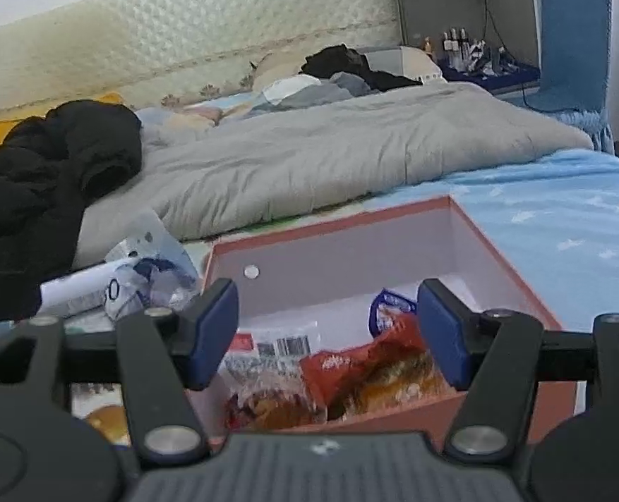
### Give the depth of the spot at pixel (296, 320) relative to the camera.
66.2 centimeters.

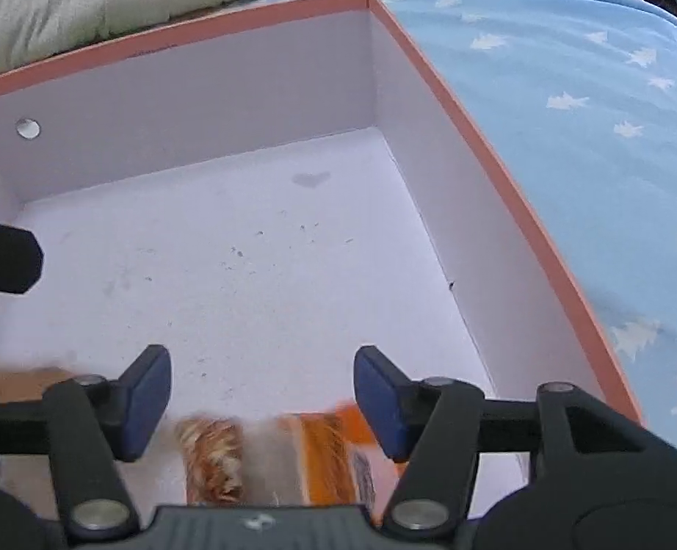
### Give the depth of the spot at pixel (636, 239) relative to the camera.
32.4 centimeters.

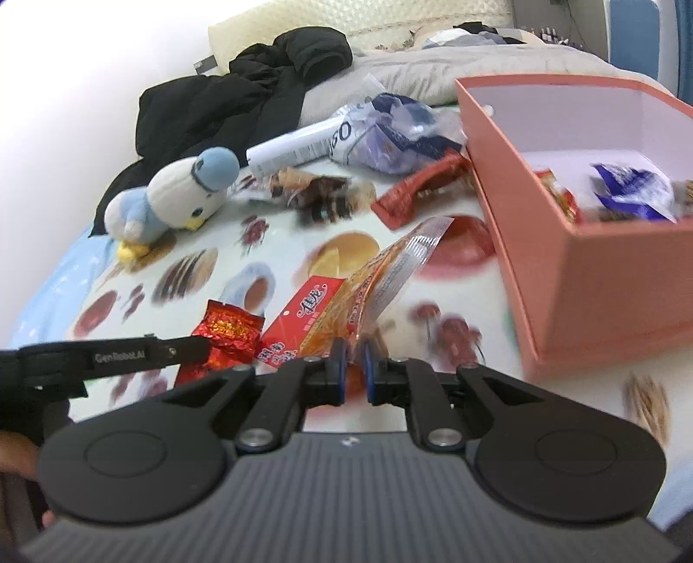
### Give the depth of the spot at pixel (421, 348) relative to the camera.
22.0 centimeters.

